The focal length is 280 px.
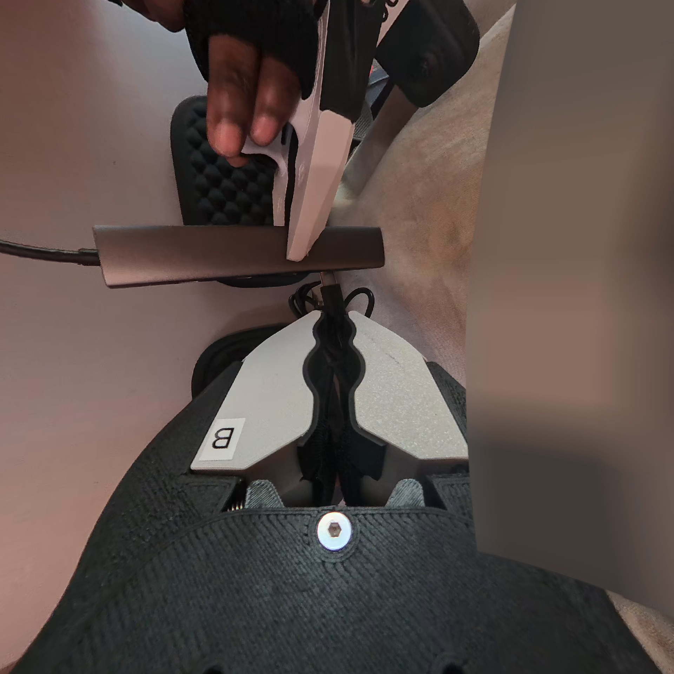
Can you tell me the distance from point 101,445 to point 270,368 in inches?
8.16

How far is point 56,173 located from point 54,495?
0.240 meters

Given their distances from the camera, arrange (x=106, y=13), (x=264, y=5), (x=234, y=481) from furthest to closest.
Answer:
(x=106, y=13) → (x=264, y=5) → (x=234, y=481)

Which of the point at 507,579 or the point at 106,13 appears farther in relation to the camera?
the point at 106,13

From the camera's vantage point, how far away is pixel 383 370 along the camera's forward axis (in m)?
0.091

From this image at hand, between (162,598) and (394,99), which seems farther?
(394,99)

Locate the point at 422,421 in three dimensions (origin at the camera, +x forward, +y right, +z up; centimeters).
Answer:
(7.4, 2.2, -2.2)

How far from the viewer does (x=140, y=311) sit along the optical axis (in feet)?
0.768

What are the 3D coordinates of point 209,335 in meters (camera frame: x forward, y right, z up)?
(0.255, -0.115, 0.001)

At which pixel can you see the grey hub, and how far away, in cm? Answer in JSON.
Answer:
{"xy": [218, 251], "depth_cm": 11.5}

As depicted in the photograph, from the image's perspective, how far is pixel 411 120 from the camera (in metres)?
0.236

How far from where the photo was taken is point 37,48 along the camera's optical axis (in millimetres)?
226

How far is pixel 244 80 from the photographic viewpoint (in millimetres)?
101

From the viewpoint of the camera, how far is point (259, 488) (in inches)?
2.32

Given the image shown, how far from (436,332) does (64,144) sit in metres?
0.338

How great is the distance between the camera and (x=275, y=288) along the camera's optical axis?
29.0 centimetres

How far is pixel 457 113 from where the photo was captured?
0.200 m

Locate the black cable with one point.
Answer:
[331,297]

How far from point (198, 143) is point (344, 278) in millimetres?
182

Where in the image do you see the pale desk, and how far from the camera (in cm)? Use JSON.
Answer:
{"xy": [91, 109], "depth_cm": 23.7}
